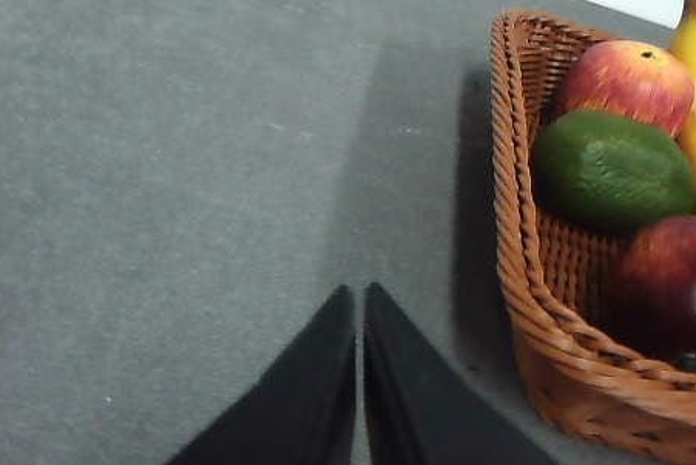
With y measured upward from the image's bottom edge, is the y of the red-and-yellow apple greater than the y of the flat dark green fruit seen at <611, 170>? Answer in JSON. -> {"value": "yes"}
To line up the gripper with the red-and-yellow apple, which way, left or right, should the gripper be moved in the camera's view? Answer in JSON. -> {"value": "right"}
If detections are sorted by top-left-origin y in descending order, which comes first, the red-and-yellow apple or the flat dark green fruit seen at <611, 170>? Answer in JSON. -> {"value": "the flat dark green fruit"}
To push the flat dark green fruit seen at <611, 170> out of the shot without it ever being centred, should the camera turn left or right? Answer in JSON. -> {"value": "left"}
